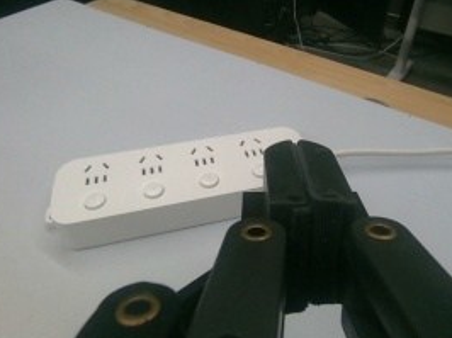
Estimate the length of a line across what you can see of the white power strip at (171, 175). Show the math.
True span ≈ 7.3 cm
Edge pixels: (166, 144), (182, 228)
Span in the image = √((182 - 166)² + (228 - 144)²) = 86 px
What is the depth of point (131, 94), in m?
0.43
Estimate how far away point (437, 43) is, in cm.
202.6
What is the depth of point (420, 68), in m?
1.86
